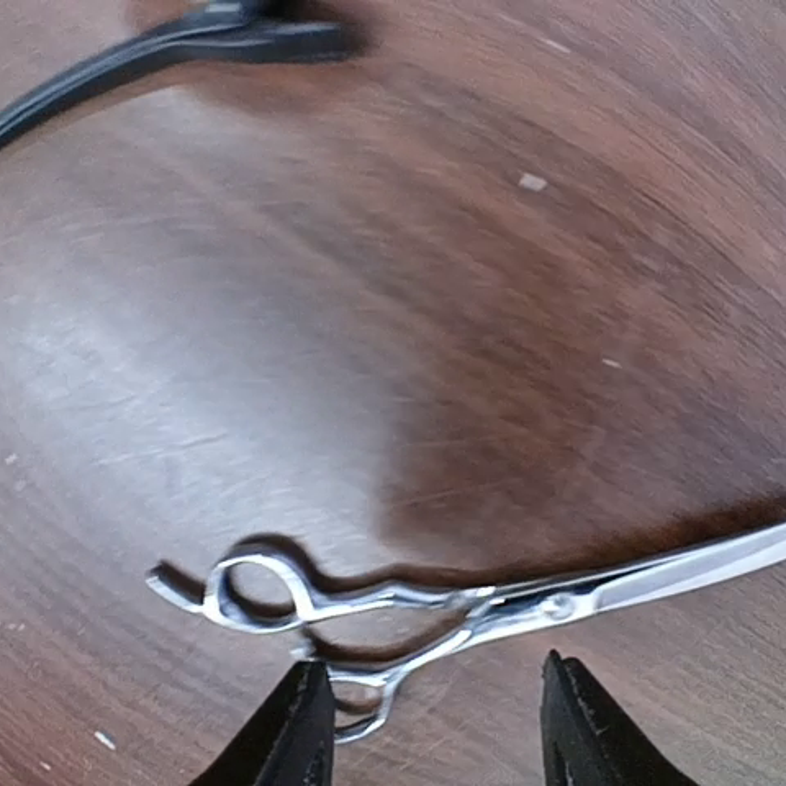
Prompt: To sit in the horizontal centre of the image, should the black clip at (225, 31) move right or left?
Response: right

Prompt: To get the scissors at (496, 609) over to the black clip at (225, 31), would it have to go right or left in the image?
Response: left

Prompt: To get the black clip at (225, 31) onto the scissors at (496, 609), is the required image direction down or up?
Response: down

